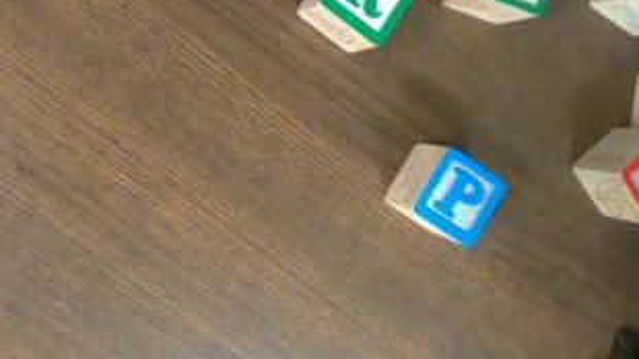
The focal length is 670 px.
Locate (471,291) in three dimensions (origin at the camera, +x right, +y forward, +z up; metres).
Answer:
(0.067, 0.316, -0.050)

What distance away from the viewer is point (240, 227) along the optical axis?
0.283 m

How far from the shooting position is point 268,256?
0.944ft

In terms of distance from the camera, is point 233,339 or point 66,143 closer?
point 66,143

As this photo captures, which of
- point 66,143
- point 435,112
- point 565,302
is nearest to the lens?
point 66,143

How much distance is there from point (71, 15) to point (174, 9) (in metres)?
0.041

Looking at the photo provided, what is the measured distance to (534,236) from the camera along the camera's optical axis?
1.058 feet

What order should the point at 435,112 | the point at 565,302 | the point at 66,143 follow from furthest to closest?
the point at 565,302 → the point at 435,112 → the point at 66,143

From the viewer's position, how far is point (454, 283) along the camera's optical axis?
1.029ft

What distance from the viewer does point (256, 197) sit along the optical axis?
28.3cm

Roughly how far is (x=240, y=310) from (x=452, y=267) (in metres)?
0.098

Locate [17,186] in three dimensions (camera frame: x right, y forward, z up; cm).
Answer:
(-12.1, 25.5, -0.3)

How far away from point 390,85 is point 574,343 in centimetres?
15.1

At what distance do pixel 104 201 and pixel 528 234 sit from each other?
0.626 feet

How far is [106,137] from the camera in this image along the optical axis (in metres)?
0.263

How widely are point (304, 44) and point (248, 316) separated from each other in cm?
11.8

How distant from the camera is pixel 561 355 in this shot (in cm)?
33.3

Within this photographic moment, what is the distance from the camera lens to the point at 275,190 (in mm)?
286

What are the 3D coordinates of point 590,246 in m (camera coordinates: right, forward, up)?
(0.124, 0.331, -0.030)

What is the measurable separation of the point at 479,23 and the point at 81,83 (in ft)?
0.571

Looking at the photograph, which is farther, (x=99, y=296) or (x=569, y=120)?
(x=569, y=120)

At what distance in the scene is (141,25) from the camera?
26.2 centimetres

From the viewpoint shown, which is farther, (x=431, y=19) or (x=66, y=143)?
(x=431, y=19)
